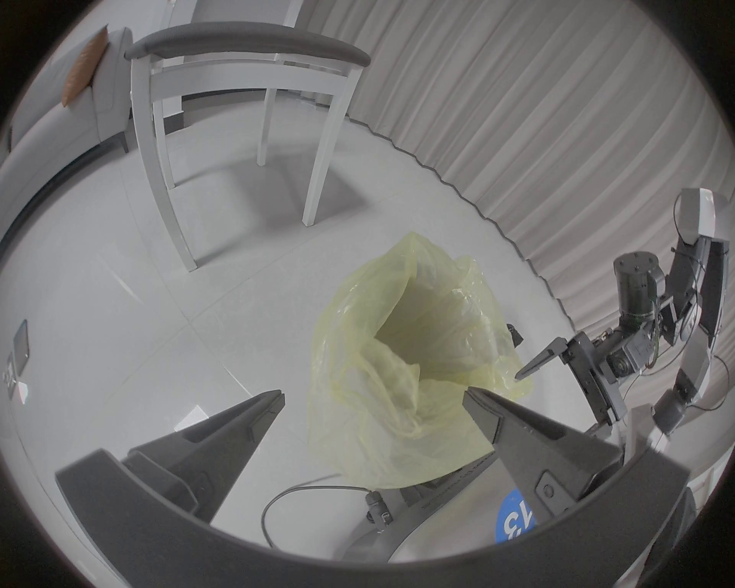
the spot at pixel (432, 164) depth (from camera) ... 118.6 cm
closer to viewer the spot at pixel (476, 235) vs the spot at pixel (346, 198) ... the spot at pixel (346, 198)
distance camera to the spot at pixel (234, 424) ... 5.5 cm
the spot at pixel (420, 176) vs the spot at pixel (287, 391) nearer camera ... the spot at pixel (287, 391)
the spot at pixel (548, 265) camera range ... 102.9 cm
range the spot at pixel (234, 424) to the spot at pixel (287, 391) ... 33.6 cm
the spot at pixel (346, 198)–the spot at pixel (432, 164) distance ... 91.9 cm
